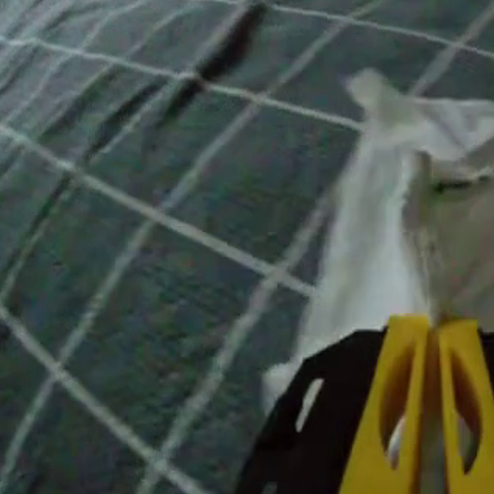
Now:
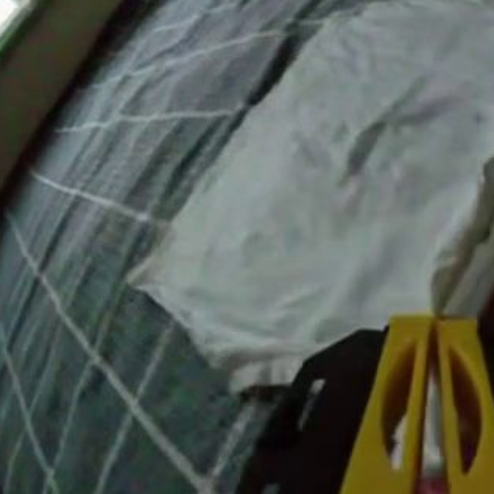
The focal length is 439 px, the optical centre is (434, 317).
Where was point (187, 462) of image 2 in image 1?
[134, 434]
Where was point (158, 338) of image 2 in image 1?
[86, 301]
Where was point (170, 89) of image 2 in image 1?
[99, 25]
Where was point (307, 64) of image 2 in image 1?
[264, 50]
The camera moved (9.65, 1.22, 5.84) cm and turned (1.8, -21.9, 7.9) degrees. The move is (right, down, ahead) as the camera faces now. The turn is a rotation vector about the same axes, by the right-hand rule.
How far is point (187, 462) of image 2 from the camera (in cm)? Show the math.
Match in image 1: (134, 434)
Lens distortion: too large to triangulate
Depth ≈ 31.5 cm
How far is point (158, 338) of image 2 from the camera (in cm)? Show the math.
Match in image 1: (86, 301)
Lens distortion: too large to triangulate
Depth ≈ 39.5 cm
